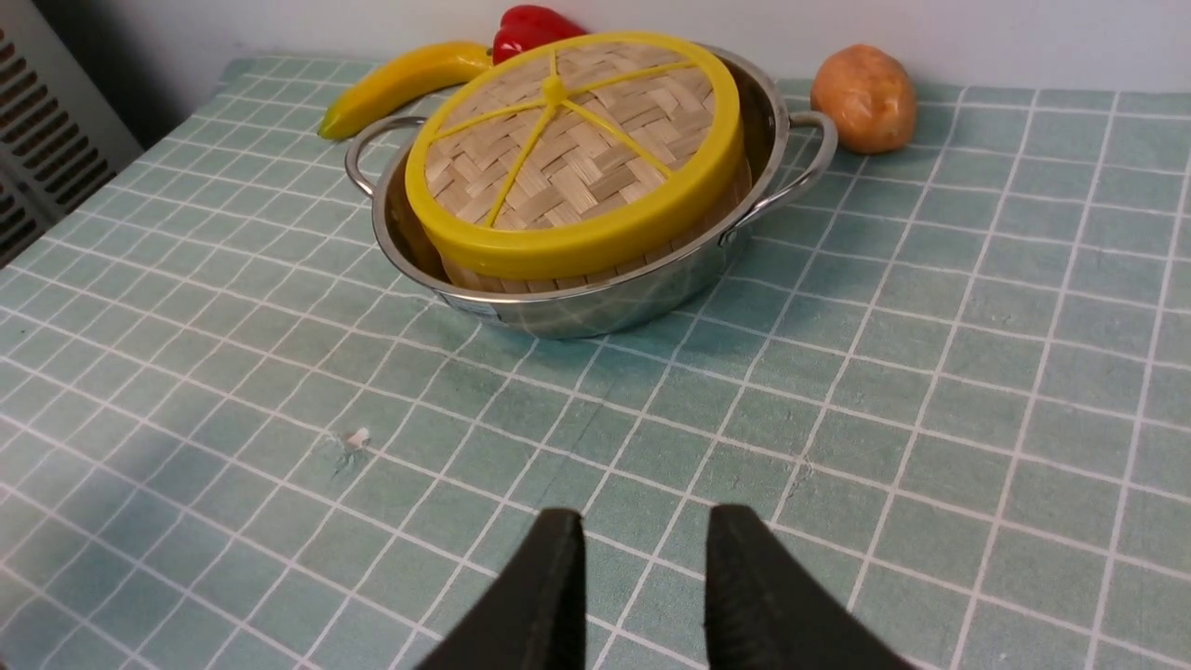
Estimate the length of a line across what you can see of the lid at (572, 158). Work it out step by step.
True size ≈ 21.2 cm
Edges: (418, 217), (738, 95)
Size in the image = √((738 − 418)² + (217 − 95)²) = 342 px
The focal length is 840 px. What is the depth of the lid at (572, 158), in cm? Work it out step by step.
Depth = focal length × true size / size in the image = 840 × 21.2 / 342 = 52.1 cm
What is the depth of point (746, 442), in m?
0.46
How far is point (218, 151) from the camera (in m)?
0.83
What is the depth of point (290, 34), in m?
0.92
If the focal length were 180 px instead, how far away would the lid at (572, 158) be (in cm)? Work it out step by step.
Depth = focal length × true size / size in the image = 180 × 21.2 / 342 = 11.2 cm
